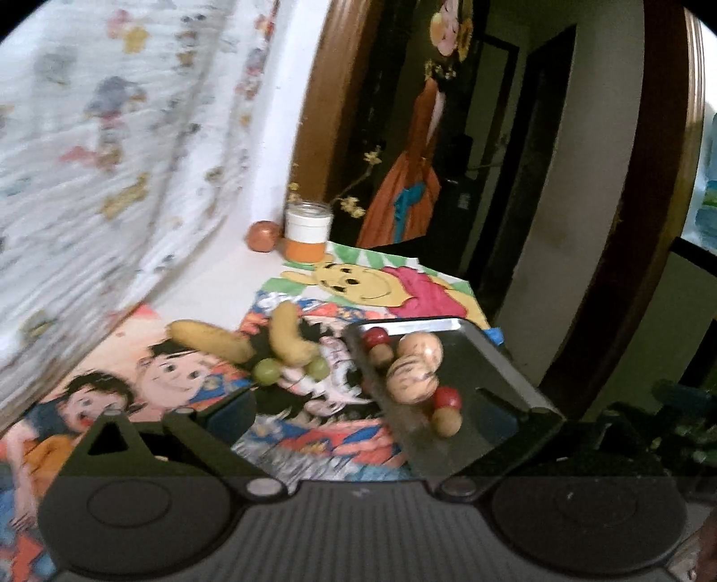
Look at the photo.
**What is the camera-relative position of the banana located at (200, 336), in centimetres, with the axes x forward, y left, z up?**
[32.4, 17.1, -2.8]

